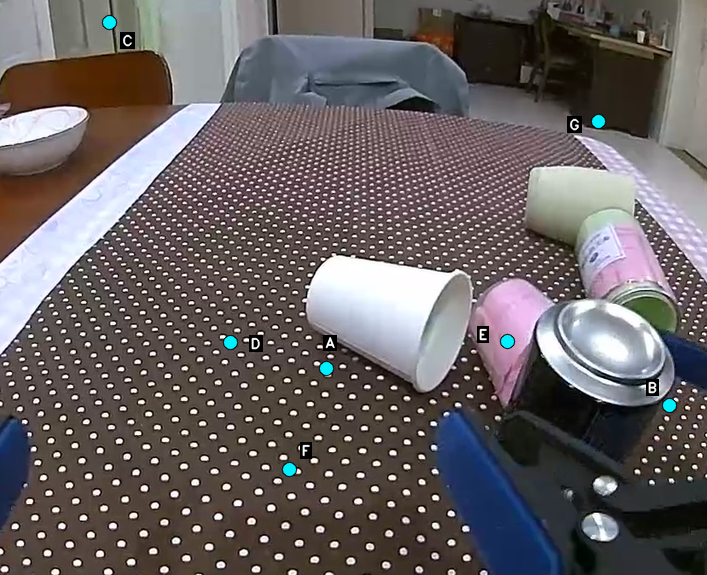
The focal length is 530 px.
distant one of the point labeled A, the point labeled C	the point labeled C
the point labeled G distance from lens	139.6 inches
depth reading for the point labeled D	13.4 inches
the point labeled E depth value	11.9 inches
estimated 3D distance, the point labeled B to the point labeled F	10.5 inches
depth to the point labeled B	12.5 inches
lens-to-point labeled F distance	10.2 inches
